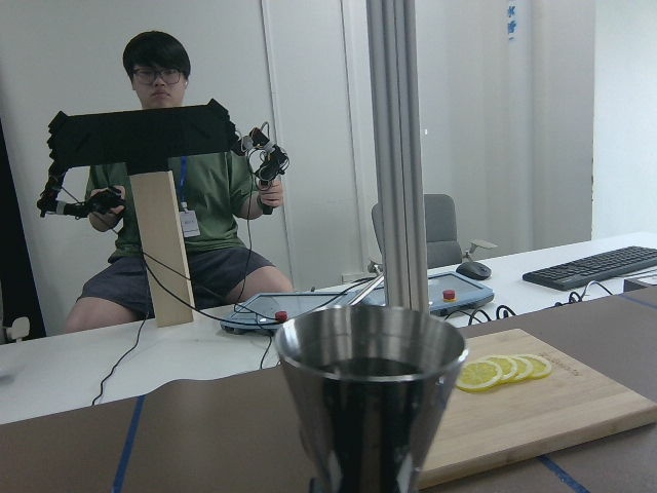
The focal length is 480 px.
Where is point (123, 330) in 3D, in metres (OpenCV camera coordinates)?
(-0.546, 0.215, 1.270)

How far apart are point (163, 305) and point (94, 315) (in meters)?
0.27

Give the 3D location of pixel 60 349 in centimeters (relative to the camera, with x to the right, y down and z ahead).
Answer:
(-66.2, 24.7, 117.3)

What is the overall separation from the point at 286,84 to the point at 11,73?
51.10 inches

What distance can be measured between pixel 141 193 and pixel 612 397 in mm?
1072

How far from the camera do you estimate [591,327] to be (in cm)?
72.6

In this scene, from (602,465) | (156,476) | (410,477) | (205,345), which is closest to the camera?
(410,477)

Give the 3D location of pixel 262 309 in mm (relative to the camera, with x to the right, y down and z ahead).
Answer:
(-169, 153, 1210)

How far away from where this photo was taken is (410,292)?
717mm

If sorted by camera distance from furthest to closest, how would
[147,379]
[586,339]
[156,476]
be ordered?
[147,379]
[586,339]
[156,476]

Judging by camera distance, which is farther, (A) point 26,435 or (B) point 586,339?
(B) point 586,339

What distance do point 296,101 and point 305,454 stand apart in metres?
2.33

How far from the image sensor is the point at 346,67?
261.3 centimetres

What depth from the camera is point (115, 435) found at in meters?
0.57

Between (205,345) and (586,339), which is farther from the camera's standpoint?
(205,345)

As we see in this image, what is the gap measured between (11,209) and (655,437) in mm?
2507

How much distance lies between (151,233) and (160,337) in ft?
0.86

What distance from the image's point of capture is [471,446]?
0.46 meters

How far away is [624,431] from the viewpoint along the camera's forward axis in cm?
47.7

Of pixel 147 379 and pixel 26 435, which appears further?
pixel 147 379

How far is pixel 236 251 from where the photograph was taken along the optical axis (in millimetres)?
1601

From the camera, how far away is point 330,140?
2669 mm

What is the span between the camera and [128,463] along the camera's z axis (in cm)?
51.3
